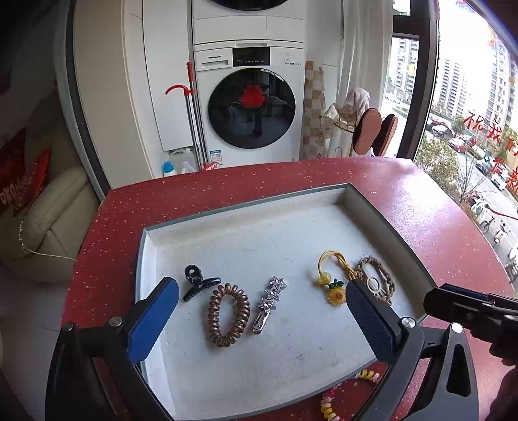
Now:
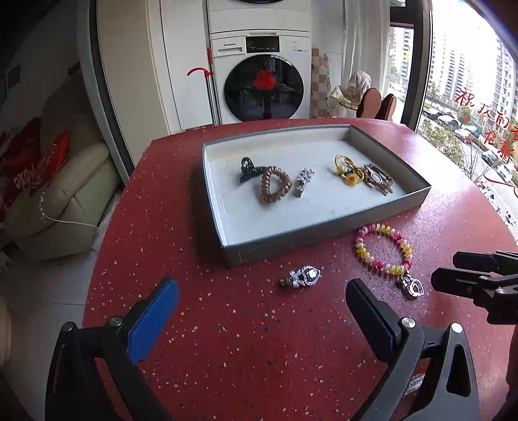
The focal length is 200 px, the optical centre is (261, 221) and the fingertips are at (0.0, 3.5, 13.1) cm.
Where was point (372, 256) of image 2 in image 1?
[338, 415]
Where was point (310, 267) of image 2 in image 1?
out of view
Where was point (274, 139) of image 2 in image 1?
[239, 216]
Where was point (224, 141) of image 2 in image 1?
[171, 224]
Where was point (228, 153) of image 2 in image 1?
[177, 238]
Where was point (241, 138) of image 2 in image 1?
[194, 219]
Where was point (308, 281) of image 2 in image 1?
out of view
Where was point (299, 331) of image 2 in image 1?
out of view
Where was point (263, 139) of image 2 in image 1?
[223, 217]
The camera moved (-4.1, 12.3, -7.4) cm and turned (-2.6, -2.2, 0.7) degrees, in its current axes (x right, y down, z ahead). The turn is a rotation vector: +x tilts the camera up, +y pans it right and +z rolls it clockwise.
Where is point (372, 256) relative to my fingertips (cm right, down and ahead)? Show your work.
In image 1: (338, 415)
Lens distortion: too large to triangulate
Estimated depth ~ 17.4 cm
Right of the camera ~ 10.9 cm
Down from the camera ~ 3.5 cm
From the fingertips = (right, down, depth) - fingertips = (10.9, 3.5, 17.4) - (0.0, 3.5, 13.1) = (10.9, 0.0, 4.3) cm
Between the fingers? no
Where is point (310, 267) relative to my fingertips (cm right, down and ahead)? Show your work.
In image 1: out of view, so can't triangulate
Estimated depth ~ 17.3 cm
Right of the camera ~ 4.4 cm
Down from the camera ~ 4.1 cm
From the fingertips = (right, down, depth) - fingertips = (4.4, 4.1, 17.3) - (0.0, 3.5, 13.1) = (4.4, 0.6, 4.2) cm
Between the fingers? no
